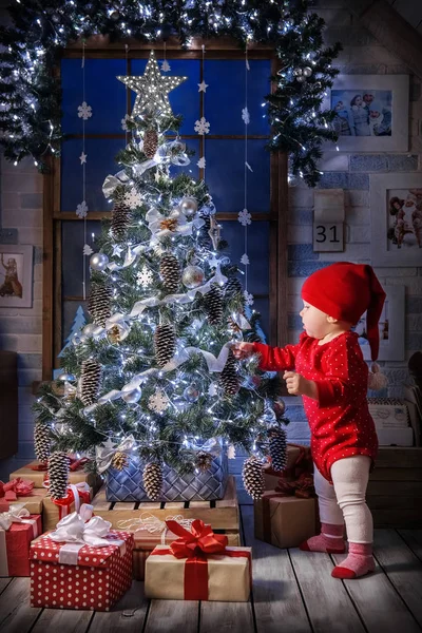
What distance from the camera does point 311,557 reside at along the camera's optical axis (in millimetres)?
3184

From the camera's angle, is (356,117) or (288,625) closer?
(288,625)

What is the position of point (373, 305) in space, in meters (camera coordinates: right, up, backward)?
(0.68, 0.05, -3.23)

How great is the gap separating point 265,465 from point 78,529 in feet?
2.71

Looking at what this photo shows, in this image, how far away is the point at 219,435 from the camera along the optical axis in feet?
10.3

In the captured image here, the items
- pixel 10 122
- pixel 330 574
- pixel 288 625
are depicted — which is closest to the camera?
pixel 288 625

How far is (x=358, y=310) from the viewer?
10.1ft

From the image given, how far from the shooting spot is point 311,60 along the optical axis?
157 inches

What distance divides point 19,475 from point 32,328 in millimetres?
1019

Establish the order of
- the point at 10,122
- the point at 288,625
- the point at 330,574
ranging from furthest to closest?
the point at 10,122 > the point at 330,574 > the point at 288,625

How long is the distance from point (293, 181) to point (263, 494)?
176 cm

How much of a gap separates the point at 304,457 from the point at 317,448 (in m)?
0.52

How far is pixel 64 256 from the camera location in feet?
13.9

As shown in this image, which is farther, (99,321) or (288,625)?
(99,321)

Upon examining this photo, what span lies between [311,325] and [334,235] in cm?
117

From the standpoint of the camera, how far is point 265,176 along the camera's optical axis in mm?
4250

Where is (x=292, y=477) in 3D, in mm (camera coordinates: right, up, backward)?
(389, -765, -3652)

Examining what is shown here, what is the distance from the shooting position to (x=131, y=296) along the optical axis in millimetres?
3205

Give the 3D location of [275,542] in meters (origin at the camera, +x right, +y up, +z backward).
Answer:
(0.28, -0.99, -3.35)

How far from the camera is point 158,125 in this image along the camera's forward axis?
11.1ft

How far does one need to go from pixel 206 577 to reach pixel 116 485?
712 millimetres

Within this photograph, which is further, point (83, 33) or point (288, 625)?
point (83, 33)

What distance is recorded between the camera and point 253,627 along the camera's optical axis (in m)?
2.48
